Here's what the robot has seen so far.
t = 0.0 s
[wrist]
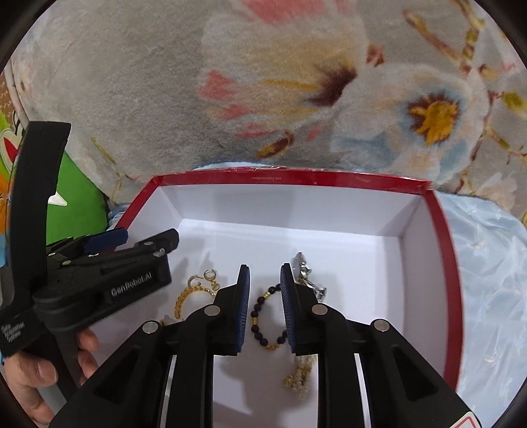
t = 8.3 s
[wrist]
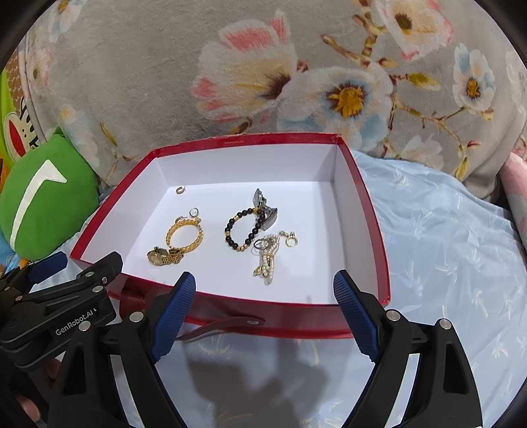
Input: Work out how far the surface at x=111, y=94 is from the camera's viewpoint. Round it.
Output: 25 centimetres
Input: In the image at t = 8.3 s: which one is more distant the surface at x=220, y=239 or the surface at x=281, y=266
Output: the surface at x=220, y=239
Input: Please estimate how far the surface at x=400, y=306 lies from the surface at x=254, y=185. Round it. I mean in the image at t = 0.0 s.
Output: 20 centimetres
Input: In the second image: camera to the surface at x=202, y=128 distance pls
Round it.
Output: 34 centimetres
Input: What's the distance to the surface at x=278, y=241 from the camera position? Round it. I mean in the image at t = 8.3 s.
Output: 25 centimetres
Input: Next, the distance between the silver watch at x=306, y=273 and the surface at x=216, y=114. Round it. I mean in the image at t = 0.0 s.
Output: 20 centimetres
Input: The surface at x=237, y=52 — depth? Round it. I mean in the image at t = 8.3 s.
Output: 23 centimetres
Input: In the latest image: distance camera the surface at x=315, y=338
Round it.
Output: 17 centimetres
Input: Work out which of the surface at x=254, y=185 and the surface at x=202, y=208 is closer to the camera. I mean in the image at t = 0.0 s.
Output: the surface at x=254, y=185
